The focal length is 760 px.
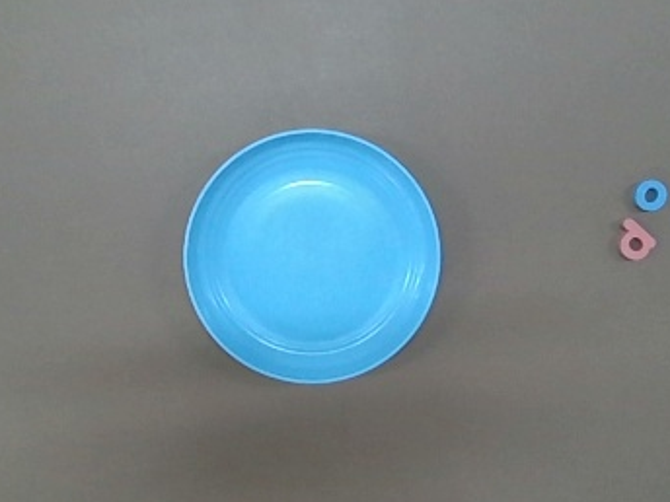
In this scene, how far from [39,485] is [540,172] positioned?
0.484m

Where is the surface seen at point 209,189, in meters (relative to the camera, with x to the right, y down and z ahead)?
(-0.095, -0.046, 0.566)

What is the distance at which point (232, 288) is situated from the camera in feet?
1.957

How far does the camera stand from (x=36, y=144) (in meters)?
0.582

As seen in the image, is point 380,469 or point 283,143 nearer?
point 283,143

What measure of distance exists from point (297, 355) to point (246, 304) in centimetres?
5.7

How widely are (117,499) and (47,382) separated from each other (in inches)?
4.53

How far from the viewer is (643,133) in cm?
60.4

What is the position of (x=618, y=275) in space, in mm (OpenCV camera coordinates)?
(227, 20, 617)

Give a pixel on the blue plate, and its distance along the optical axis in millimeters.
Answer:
[312,255], 598 millimeters

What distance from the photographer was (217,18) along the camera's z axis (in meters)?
0.578

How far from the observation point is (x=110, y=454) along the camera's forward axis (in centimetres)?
61.5

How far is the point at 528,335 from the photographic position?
2.034ft

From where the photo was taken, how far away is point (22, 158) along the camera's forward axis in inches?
22.95

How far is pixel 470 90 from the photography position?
59.4 cm

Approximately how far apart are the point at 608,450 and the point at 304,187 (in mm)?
334

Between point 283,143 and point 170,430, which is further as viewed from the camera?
point 170,430
